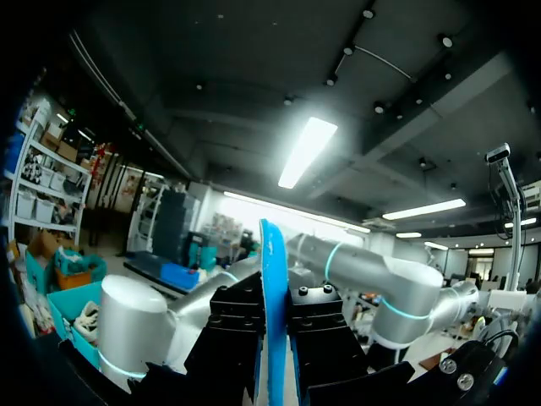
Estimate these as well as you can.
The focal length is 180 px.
Prompt: what is distance of the spot at <244, 106> to the camera
(Unit: metres)
Response: 2.3 meters.

Prompt: Between the spot at <192, 238> and the spot at <177, 281>, which is at greater depth?
Response: The spot at <192, 238>.

Prompt: So how far away from us is the spot at <204, 200> in this picture, in metres?
Response: 4.6 meters.

Prompt: Estimate how far from the lens the spot at <140, 194> is. (Unit: metres)
Response: 3.3 meters.

Prompt: Identify the one closer to the camera: the spot at <156, 144> or the spot at <399, 145>.
Response: The spot at <399, 145>.

